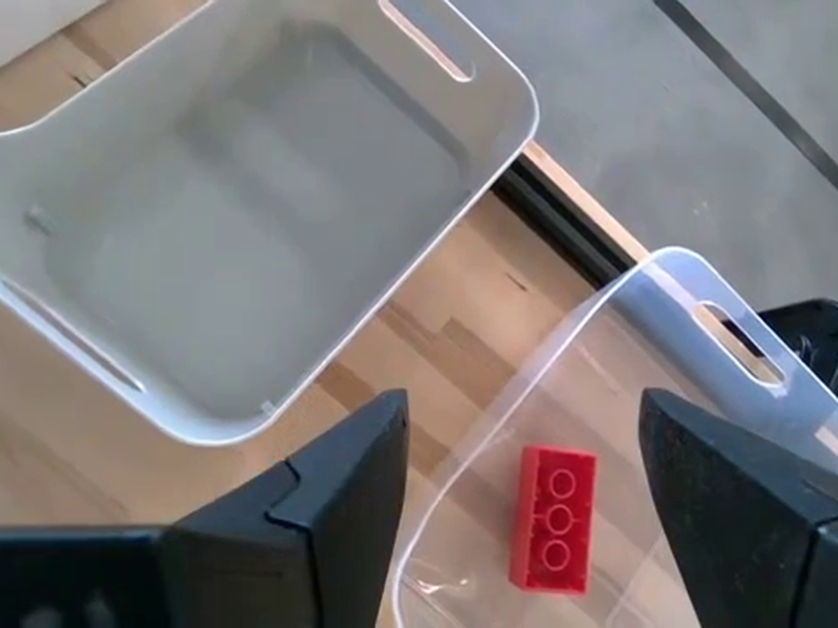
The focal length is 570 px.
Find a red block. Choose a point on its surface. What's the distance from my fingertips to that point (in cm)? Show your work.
Where the fingertips would meet: at (530, 411), depth ≈ 10.9 cm
Red block: at (549, 566), depth ≈ 26.0 cm
Ahead = object depth - fingertip depth = 26.0 - 10.9 = 15.1 cm
Right of the fingertips ≈ 2.3 cm
Down from the fingertips ≈ 9.7 cm
Straight-line distance = √(ahead² + right² + down²) = √(15.1² + 2.3² + 9.7²) = 18.1 cm
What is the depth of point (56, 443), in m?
0.230
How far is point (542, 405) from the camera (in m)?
0.301
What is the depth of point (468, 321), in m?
0.299
